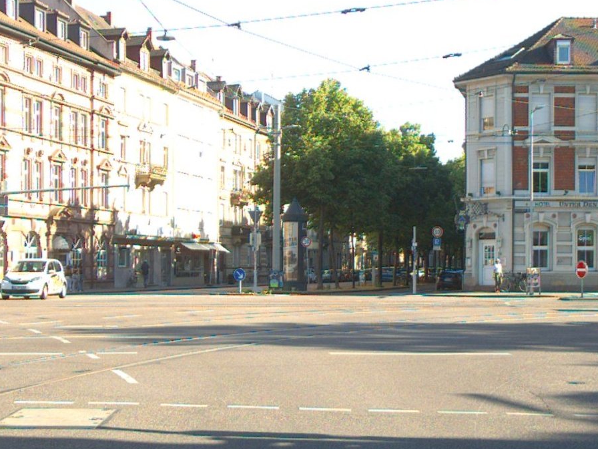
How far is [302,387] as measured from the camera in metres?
12.3

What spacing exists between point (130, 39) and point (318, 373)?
67.8 metres

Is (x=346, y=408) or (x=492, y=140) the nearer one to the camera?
(x=346, y=408)

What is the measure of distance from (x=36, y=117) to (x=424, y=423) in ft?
196

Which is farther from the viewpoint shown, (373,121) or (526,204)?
(373,121)

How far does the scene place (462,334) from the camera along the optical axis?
67.8 feet

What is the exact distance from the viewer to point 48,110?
67389mm

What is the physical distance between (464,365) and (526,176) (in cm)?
4436

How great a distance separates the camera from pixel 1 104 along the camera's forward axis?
2446 inches

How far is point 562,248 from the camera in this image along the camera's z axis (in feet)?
191

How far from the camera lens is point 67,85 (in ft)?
230

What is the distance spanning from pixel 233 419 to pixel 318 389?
2.50 meters

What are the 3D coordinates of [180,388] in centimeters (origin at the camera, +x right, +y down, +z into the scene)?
(-132, 174, 1197)

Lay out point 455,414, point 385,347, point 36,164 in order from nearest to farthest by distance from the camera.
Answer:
point 455,414 → point 385,347 → point 36,164

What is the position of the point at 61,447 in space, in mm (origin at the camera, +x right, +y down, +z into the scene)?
(-1813, 1616, 8135)

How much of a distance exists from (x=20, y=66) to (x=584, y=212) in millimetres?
33353

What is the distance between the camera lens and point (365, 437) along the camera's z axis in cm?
899

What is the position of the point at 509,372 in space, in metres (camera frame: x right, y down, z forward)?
(2.79, 1.87, 14.27)

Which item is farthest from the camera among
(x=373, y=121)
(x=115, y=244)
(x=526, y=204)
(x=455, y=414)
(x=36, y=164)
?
(x=115, y=244)

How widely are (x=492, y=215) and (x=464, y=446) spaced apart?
50773 mm

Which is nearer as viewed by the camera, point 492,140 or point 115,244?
point 492,140

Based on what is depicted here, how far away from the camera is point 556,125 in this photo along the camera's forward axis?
58291mm

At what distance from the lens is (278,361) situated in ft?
49.6
